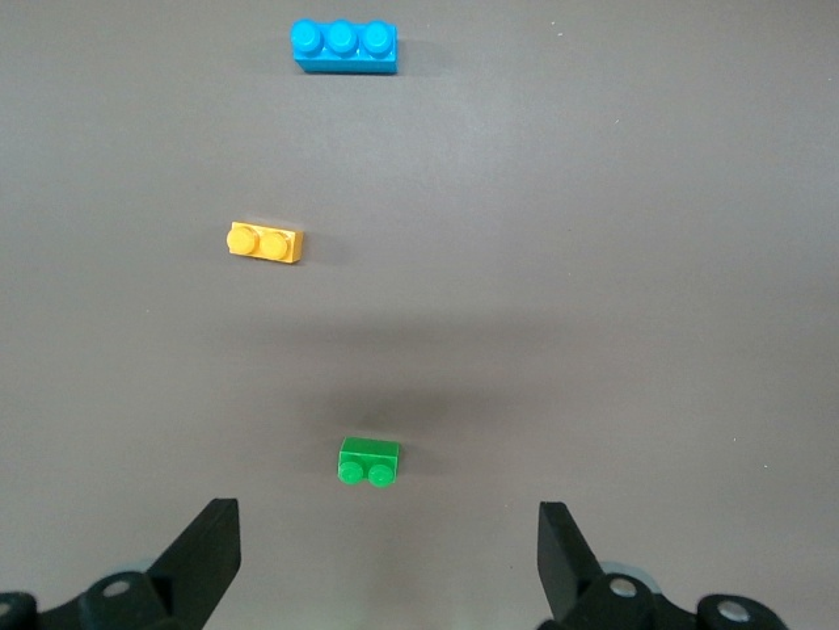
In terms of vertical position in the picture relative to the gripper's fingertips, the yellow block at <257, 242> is further up.
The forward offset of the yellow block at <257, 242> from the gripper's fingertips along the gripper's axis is 34.3 cm.
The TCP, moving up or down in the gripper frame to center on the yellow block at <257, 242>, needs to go 10.9 cm up.
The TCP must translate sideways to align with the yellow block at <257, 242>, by 15.3 cm to the left.
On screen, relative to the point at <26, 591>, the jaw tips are higher.
